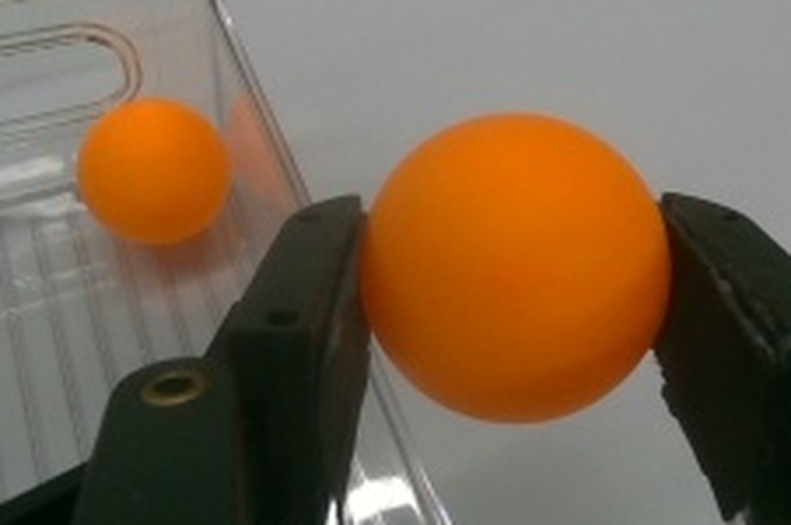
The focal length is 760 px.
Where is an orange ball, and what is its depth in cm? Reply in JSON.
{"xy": [516, 246], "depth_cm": 7.3}
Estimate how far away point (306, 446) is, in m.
0.074
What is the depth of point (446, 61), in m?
0.284
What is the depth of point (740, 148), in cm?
28.4
